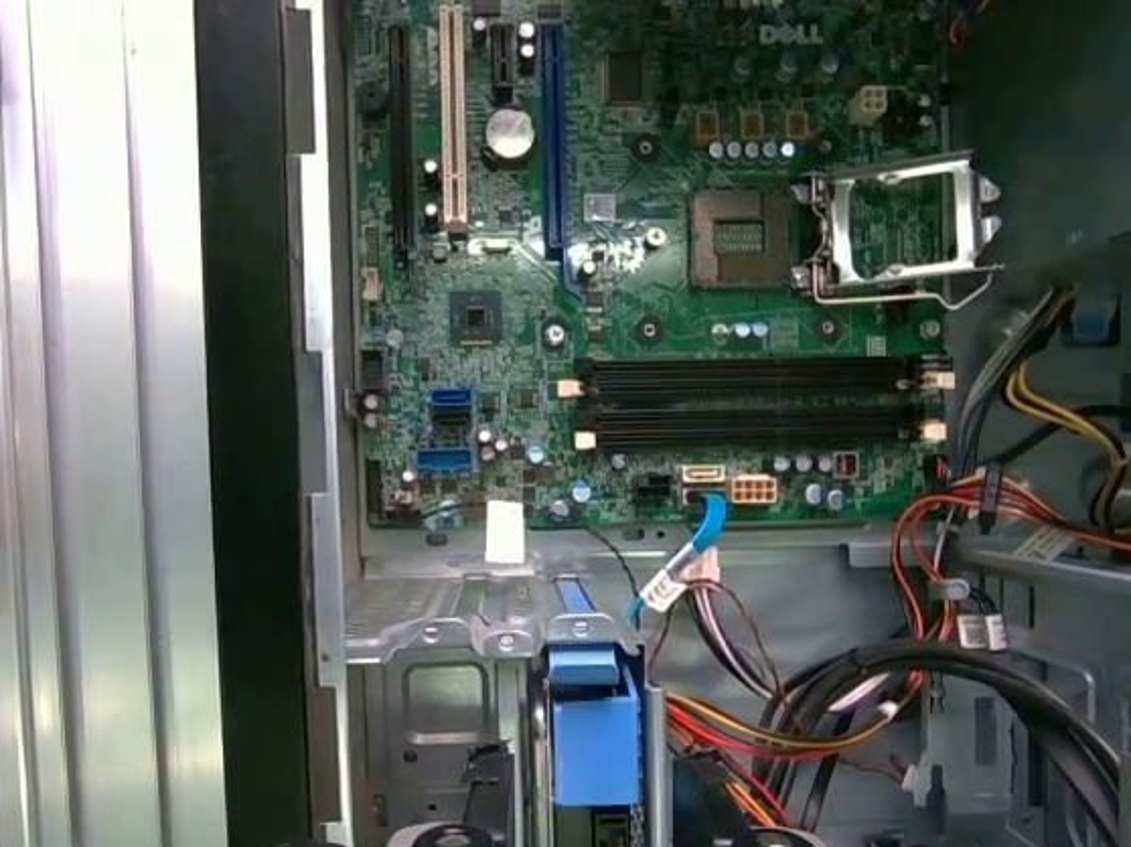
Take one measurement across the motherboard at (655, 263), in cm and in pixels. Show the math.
Real size ≈ 24.0 cm
Edge pixels: (359, 263), (967, 263)
Size in pixels = 967 - 359 = 608 px
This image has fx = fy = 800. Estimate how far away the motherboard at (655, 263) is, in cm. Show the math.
Depth = focal length * real size / size in pixels = 800 * 24.0 / 608 = 31.6 cm
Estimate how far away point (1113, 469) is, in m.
0.29
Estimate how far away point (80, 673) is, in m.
0.35
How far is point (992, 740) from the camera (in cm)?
29.7
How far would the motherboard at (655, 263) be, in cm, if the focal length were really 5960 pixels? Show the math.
Depth = focal length * real size / size in pixels = 5960 * 24.0 / 608 = 235.3 cm
